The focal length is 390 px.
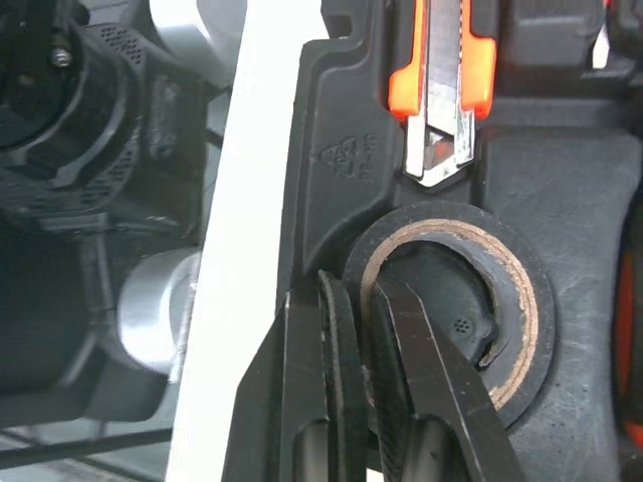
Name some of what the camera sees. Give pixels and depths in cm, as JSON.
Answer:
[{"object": "black tape roll", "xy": [522, 332], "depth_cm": 9.0}]

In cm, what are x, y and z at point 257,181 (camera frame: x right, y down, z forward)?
(-2.2, -2.0, 13.1)

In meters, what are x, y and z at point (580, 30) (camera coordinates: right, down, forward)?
(0.060, -0.049, 0.090)

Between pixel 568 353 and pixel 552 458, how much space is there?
0.075 feet

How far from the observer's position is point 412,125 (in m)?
0.104

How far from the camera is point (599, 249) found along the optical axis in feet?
0.297

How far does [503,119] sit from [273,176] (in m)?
0.070

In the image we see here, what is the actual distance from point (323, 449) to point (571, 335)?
66 millimetres

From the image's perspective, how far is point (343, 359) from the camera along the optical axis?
6.5 cm

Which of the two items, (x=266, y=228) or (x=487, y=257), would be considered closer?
(x=487, y=257)

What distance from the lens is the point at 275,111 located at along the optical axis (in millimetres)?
135

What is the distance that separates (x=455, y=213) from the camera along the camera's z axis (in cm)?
9.5

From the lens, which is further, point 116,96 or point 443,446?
point 116,96

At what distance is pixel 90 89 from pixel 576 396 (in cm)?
21.0

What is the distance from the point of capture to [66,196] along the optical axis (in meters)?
0.196

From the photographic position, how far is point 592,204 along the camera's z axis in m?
0.093

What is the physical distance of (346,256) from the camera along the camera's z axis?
0.344ft

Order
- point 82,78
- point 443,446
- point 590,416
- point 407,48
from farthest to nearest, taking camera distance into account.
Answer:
point 82,78 → point 407,48 → point 590,416 → point 443,446
